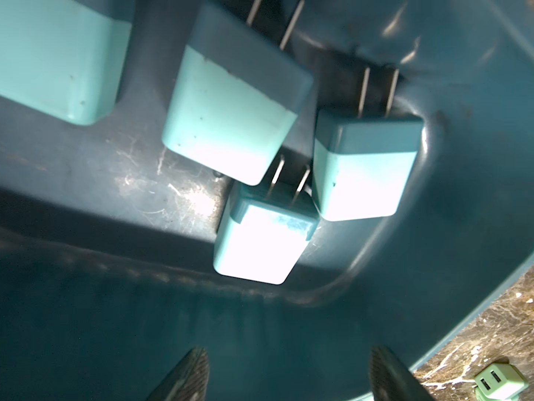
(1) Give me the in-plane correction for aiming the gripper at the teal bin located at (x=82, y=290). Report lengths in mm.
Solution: 100 millimeters left and 3 millimeters up
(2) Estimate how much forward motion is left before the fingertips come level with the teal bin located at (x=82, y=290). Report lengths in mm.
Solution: 31 millimeters
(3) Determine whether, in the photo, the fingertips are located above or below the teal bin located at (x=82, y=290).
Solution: below
